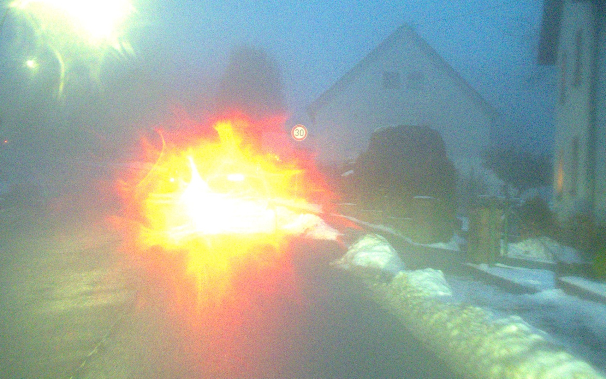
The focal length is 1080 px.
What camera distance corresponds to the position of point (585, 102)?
27.0m

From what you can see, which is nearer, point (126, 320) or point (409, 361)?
point (409, 361)

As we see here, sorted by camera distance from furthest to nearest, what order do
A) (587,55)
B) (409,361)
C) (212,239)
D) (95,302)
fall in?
(587,55) > (212,239) > (95,302) > (409,361)

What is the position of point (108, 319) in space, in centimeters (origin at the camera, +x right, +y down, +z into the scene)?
(-195, 134, 1093)

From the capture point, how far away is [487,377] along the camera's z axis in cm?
790

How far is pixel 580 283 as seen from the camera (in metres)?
13.3

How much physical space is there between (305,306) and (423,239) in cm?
1055

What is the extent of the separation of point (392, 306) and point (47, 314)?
3849 millimetres

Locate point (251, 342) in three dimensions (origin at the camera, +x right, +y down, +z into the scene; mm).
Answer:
(-441, 1373, 9545)

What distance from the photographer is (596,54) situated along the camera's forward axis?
2557cm

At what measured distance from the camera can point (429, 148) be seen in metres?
26.4

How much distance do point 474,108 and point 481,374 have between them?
4863 cm

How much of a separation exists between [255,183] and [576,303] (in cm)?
855

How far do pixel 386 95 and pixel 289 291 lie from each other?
141 feet

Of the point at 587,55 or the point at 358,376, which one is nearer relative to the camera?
the point at 358,376

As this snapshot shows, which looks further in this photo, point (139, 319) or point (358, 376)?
point (139, 319)

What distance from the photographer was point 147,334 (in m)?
9.90

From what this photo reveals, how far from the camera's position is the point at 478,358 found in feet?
27.8

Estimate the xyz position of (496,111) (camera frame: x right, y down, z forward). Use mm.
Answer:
(10074, -3797, 55794)

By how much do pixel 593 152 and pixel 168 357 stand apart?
1831 centimetres

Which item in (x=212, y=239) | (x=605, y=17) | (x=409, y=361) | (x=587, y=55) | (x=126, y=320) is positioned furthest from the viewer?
(x=587, y=55)

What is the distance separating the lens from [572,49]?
31.2 meters

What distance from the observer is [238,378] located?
797 centimetres
